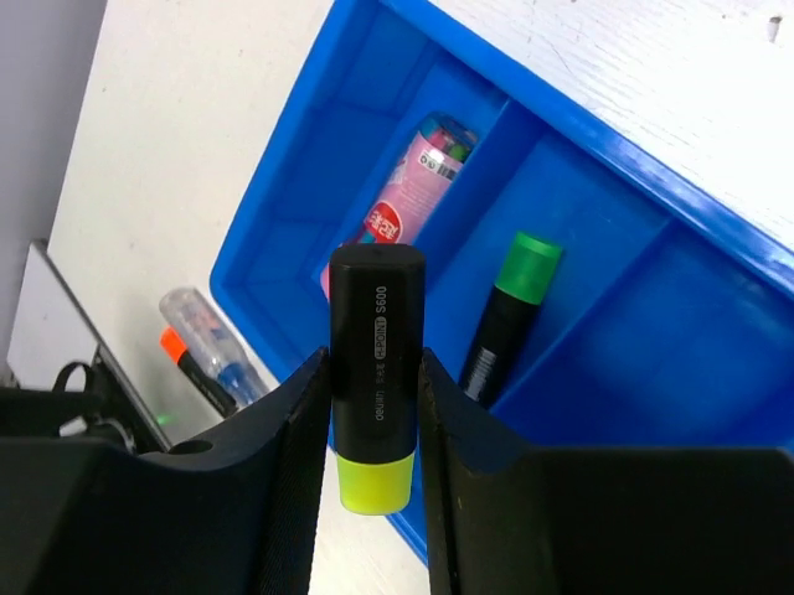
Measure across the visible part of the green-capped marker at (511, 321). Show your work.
True size ≈ 2.5 cm
Edge pixels: (485, 310), (529, 329)
Size in the image = √((529 - 485)² + (329 - 310)²) = 48 px
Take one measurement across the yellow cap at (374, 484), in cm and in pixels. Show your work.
True size ≈ 2.3 cm
Edge pixels: (339, 485), (411, 484)
Size in the image = √((411 - 339)² + (485 - 484)²) = 72 px
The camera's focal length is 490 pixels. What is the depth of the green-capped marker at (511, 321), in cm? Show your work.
Depth = focal length · true size / size in the image = 490 · 2.5 / 48 = 25.5 cm
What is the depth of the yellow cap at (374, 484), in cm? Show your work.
Depth = focal length · true size / size in the image = 490 · 2.3 / 72 = 15.7 cm
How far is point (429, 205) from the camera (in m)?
0.252
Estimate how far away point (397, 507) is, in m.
0.156
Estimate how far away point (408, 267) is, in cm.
12.5
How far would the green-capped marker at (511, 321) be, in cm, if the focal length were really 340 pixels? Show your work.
Depth = focal length · true size / size in the image = 340 · 2.5 / 48 = 17.7 cm
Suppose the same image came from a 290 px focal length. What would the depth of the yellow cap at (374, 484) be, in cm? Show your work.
Depth = focal length · true size / size in the image = 290 · 2.3 / 72 = 9.3 cm
